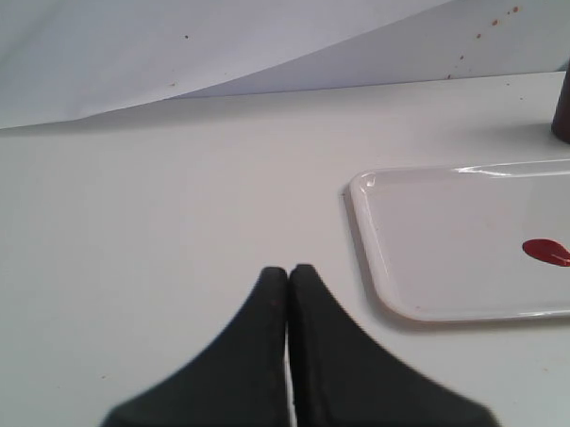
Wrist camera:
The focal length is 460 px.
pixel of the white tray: (436, 225)
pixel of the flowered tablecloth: Not in this picture
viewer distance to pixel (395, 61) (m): 0.660
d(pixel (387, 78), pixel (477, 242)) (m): 0.359
